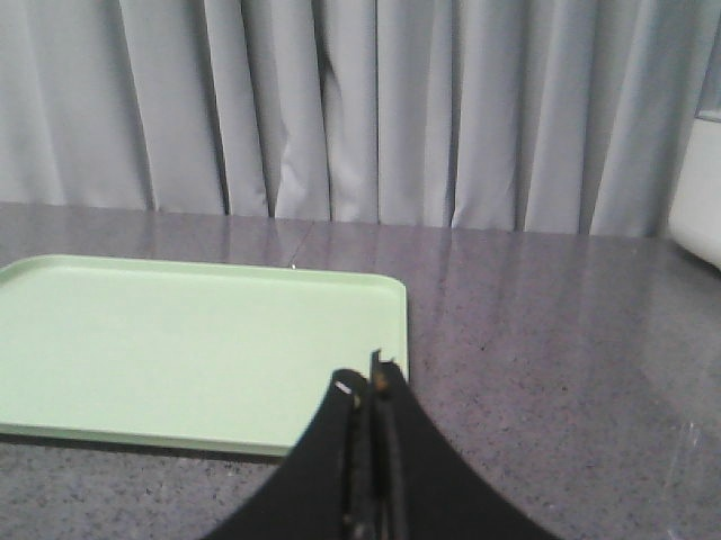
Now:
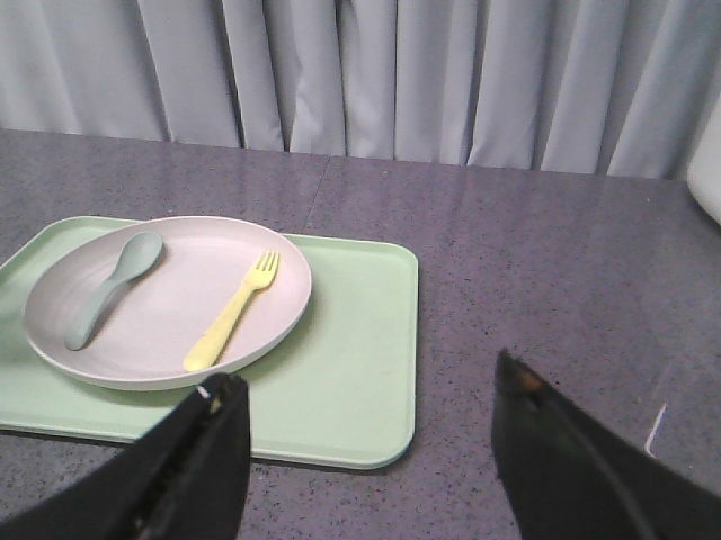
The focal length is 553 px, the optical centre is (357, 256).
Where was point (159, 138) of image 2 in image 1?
[143, 208]
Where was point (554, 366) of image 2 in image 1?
[560, 375]
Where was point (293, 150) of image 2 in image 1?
[278, 215]
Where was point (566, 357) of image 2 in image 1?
[571, 368]
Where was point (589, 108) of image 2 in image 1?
[565, 168]
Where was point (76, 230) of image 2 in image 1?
[44, 268]
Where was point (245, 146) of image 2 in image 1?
[229, 213]
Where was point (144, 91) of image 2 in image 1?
[132, 161]
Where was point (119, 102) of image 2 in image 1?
[106, 172]
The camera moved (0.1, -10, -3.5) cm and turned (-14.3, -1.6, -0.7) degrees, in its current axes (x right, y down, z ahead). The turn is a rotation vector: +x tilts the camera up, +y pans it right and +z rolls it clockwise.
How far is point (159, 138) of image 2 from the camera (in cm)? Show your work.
In image 1: (143, 208)
Lens distortion: small
Without the rotation = (143, 208) rotated by (14.3, 1.6, 0.7) degrees = (151, 61)
Disparity in y = 61 − 138 = -77 px
Pixels from centre = 61 − 256 = -195 px
Depth = (focal length × move down − pixels from centre × move ahead) / disparity = (553 × (-10) − (-195) × (-3.5)) / (-77) = (-5530 − 682.5) / (-77) = -6212.5 / (-77) = 80.7 cm
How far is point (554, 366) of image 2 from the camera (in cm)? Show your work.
In image 1: (560, 375)
Lens distortion: small
Without the rotation = (560, 375) rotated by (14.3, 1.6, 0.7) degrees = (572, 238)
Disparity in y = 238 − 366 = -128 px
Pixels from centre = 238 − 256 = -18 px
Depth = (focal length × move down − pixels from centre × move ahead) / disparity = (553 × (-10) − (-18) × (-3.5)) / (-128) = (-5530 − 63) / (-128) = -5593 / (-128) = 43.7 cm
